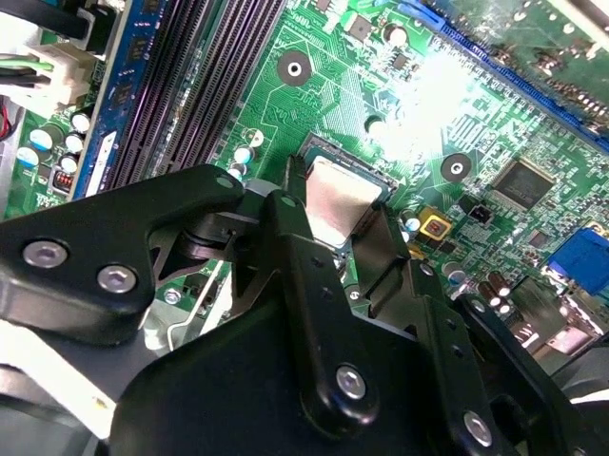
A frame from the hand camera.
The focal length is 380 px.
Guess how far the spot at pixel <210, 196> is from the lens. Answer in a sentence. In this image, the depth of the spot at pixel <210, 196> is roughly 0.103 meters.
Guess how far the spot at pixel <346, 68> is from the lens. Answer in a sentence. In this image, the depth of the spot at pixel <346, 68> is roughly 0.133 meters.
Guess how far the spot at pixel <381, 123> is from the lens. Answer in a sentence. In this image, the depth of the spot at pixel <381, 123> is roughly 0.141 meters.
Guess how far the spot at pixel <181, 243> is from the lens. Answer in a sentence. In this image, the depth of the spot at pixel <181, 243> is roughly 0.109 meters.
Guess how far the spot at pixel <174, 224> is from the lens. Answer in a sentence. In this image, the depth of the spot at pixel <174, 224> is roughly 0.092 meters.
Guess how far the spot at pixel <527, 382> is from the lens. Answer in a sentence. In this image, the depth of the spot at pixel <527, 382> is roughly 0.097 meters.
